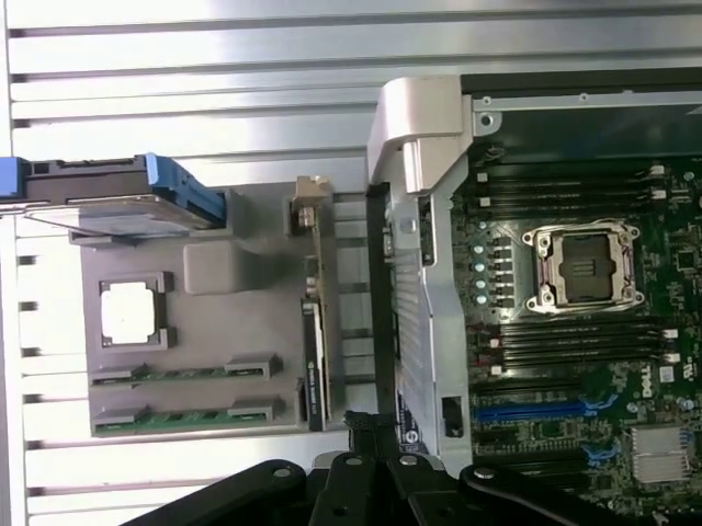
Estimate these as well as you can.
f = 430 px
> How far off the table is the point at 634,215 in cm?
2.1 centimetres.
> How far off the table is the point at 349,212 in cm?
0.0 centimetres.
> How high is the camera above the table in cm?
37.9 centimetres.
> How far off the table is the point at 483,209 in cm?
2.4 centimetres.
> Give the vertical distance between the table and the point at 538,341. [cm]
2.0 centimetres.
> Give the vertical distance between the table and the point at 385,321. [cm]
1.7 centimetres.
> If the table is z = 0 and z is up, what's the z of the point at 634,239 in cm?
1.9 centimetres.
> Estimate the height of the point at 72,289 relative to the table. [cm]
0.0 centimetres.
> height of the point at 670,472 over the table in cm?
2.4 centimetres.
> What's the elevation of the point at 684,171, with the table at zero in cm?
1.8 centimetres.
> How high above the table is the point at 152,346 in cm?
1.9 centimetres.
